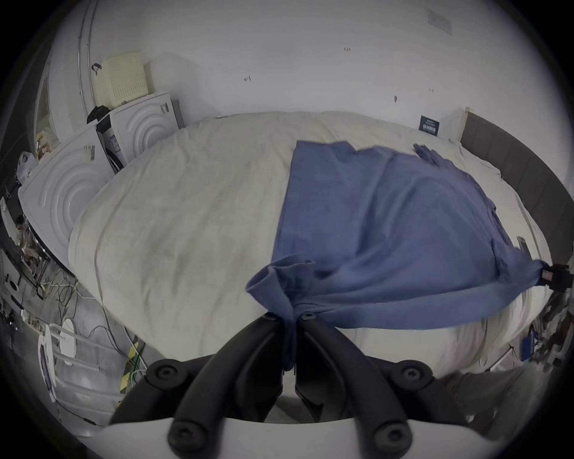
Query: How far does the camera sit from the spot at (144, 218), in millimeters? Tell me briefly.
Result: The camera is separated from the spot at (144, 218) by 270 millimeters.
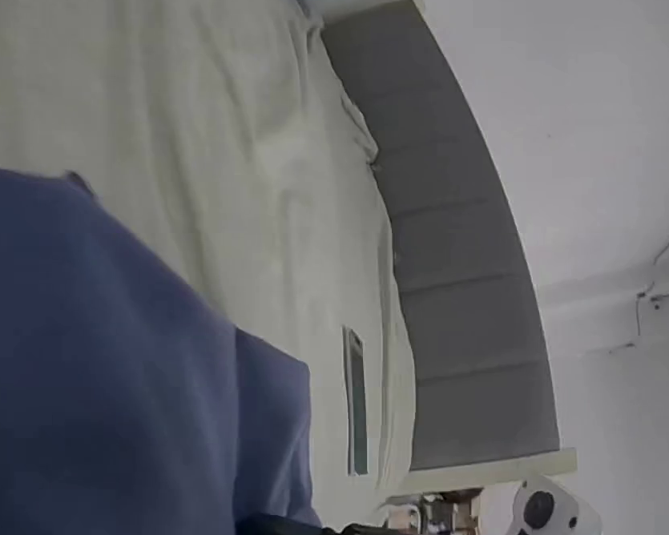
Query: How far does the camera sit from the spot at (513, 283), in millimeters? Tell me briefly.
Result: The camera is separated from the spot at (513, 283) by 862 millimeters.
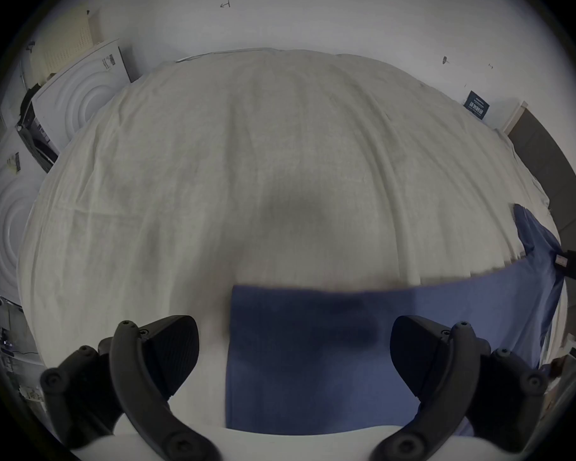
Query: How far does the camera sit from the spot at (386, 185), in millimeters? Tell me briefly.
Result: The camera is separated from the spot at (386, 185) by 150 millimeters.
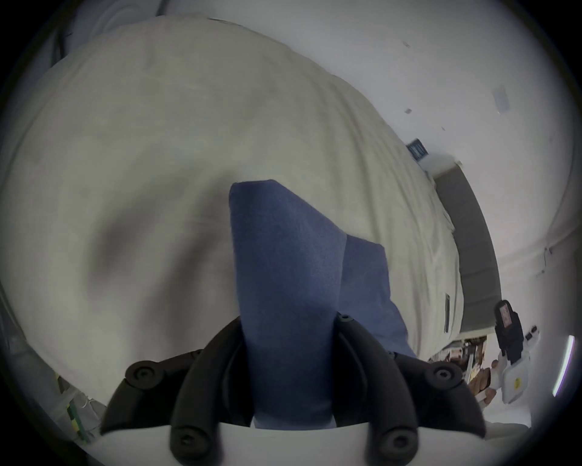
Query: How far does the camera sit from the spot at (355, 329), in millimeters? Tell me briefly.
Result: The camera is separated from the spot at (355, 329) by 75 millimeters.
